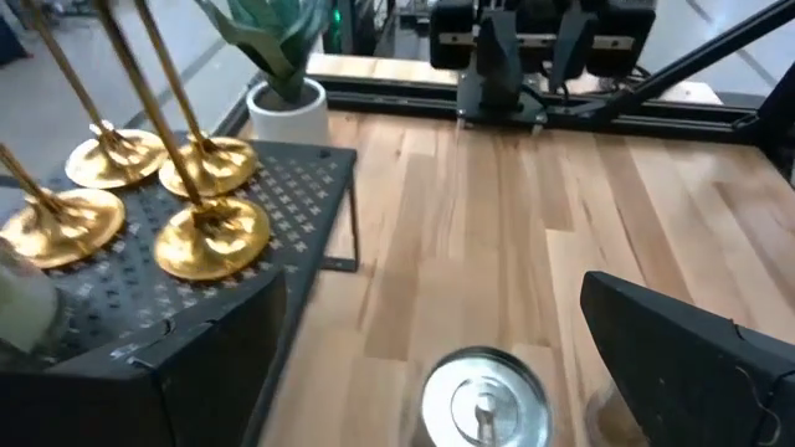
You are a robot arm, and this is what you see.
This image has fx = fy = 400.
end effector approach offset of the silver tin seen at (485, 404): 0.08 m
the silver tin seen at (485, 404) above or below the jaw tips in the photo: below
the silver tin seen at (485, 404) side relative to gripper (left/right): right
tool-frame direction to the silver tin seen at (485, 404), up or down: down
